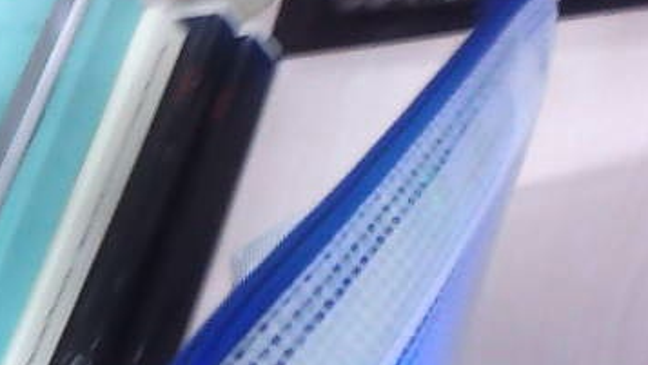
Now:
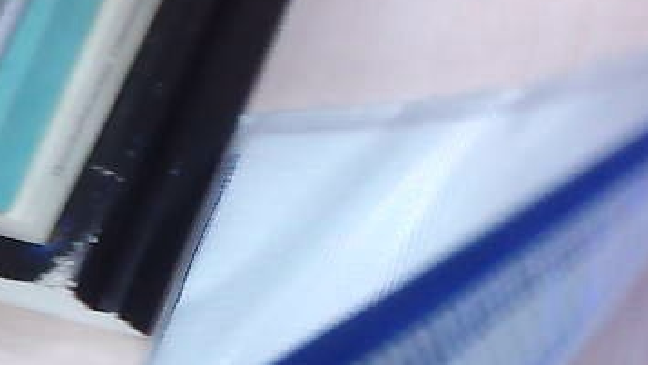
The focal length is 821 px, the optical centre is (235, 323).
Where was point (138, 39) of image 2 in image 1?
[98, 237]
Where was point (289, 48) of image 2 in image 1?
[236, 231]
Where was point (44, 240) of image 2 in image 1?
out of view
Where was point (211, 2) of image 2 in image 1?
[162, 199]
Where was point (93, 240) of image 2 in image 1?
out of view
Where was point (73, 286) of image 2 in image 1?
out of view
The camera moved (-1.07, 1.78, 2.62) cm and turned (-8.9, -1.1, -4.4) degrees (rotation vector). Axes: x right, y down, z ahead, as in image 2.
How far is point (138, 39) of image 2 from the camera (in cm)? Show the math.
In image 1: (98, 237)
Lens distortion: small
With the camera's turn undone = (98, 237) rotated by (8.9, 1.1, 4.4) degrees = (122, 95)
Disparity in y = 95 - 39 = 56 px
Pixels from centre = 95 - 323 = -228 px
Depth = (focal length * move down - pixels from centre * move ahead) / disparity = (821 * 1.78 - (-228) * 2.62) / 56 = (1461.38 - (-597.36)) / 56 = 2058.74 / 56 = 36.8 cm
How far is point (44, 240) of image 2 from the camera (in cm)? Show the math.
In image 1: out of view, so can't triangulate
Depth: about 35.3 cm
